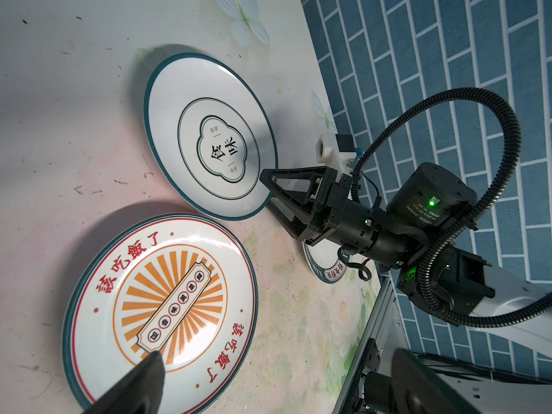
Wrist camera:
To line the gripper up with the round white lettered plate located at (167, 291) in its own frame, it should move 11 centimeters to the left and 7 centimeters down.
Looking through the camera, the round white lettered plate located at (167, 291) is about 23 centimeters away.
